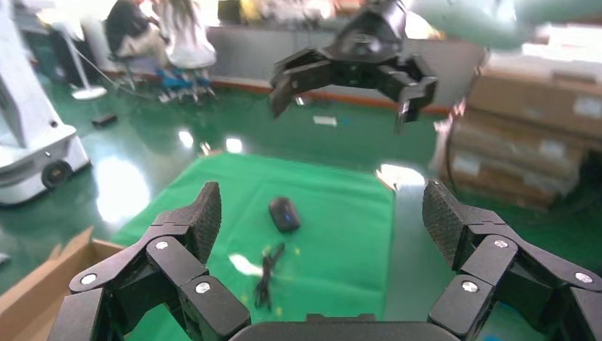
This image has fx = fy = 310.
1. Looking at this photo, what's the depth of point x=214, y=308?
~8.0 cm
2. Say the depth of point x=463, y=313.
~7.8 cm
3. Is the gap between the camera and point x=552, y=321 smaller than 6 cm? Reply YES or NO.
NO
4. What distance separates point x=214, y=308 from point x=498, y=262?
~8.4 cm
